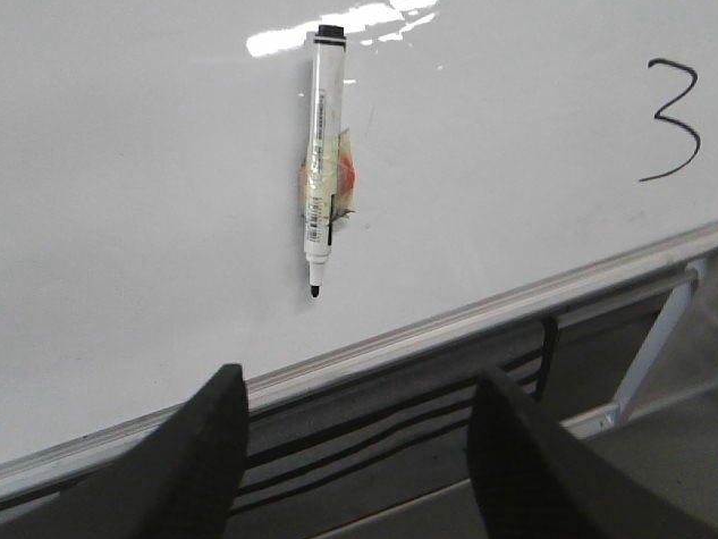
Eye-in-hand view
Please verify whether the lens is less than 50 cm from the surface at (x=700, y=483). no
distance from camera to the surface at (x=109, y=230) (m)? around 0.287 m
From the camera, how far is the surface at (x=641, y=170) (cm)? around 34.5 cm
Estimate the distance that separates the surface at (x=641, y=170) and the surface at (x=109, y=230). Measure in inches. around 12.2 in
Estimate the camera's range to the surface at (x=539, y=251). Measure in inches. around 13.7 in
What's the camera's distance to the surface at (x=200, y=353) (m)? around 0.319 m
